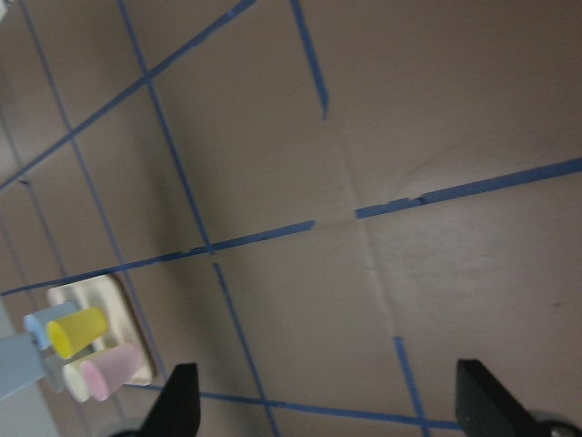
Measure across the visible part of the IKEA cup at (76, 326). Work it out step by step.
True size ≈ 6.4 cm
Endpoints: (72, 314), (84, 346)
Apparent size = sqrt((84 - 72)^2 + (346 - 314)^2) = 34 px
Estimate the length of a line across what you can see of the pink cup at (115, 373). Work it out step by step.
True size ≈ 6.3 cm
Endpoints: (106, 352), (121, 385)
Apparent size = sqrt((121 - 106)^2 + (385 - 352)^2) = 36 px
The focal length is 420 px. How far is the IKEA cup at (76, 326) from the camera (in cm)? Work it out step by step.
Depth = focal length * true size / apparent size = 420 * 6.4 / 34 = 79.1 cm
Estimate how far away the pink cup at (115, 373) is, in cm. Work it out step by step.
Depth = focal length * true size / apparent size = 420 * 6.3 / 36 = 73.5 cm
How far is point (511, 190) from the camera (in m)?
0.34
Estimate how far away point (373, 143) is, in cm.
39.2
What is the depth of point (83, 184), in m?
0.72
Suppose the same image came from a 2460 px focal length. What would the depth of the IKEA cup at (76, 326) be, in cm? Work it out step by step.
Depth = focal length * true size / apparent size = 2460 * 6.4 / 34 = 463.1 cm
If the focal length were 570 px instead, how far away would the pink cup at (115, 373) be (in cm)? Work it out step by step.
Depth = focal length * true size / apparent size = 570 * 6.3 / 36 = 99.8 cm
